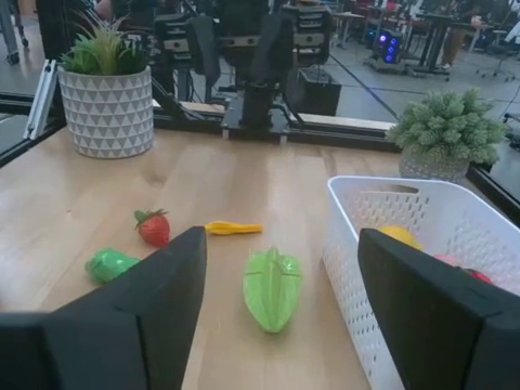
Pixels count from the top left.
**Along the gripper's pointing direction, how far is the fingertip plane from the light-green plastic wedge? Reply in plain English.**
Close to 15.1 cm.

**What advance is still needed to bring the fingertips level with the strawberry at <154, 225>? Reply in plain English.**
22.9 cm.

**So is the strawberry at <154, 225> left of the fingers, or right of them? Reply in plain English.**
I'm going with left.

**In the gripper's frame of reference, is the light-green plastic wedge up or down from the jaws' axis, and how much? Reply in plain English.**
A correction of 11.5 cm down.

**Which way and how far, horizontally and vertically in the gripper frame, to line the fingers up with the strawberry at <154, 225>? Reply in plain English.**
It's 10.5 cm left and 10.3 cm down in the gripper's frame.

